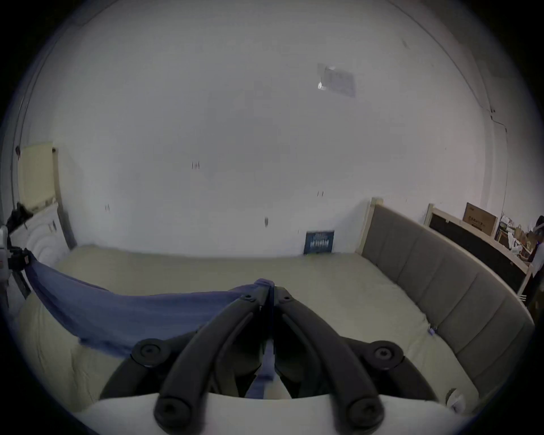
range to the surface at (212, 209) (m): 0.734
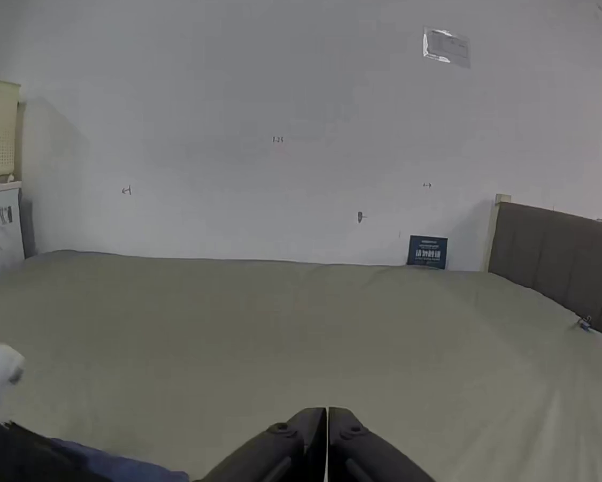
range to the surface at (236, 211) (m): 1.171
